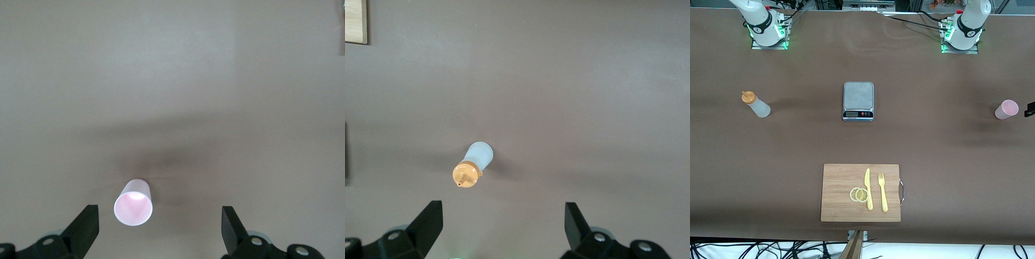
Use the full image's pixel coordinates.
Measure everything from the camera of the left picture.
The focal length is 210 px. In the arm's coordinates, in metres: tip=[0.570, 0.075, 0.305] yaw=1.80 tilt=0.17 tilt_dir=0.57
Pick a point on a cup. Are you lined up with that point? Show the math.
Cup: pixel (133, 204)
Spot straight below the gripper: (161, 125)
Error right in the picture ≈ -0.069 m
Error up in the picture ≈ -0.174 m
Picture right, in the arm's axes = (cos(yaw), sin(yaw)) = (cos(1.80), sin(1.80)) = (-0.227, 0.974)
Picture up, in the arm's axes = (-sin(yaw), cos(yaw)) = (-0.974, -0.227)
Move = error right × picture right + error up × picture up = -0.069 × (-0.227, 0.974) + (-0.174) × (-0.974, -0.227) = (0.185, -0.028) m
New position = tip + move = (0.570, 0.075) + (0.185, -0.028) = (0.755, 0.047) m
Length of the move = √(0.185² + (-0.028)²) = 0.187 m
Lined up (within 0.02 m)? 0.187 ≥ 0.02, so no
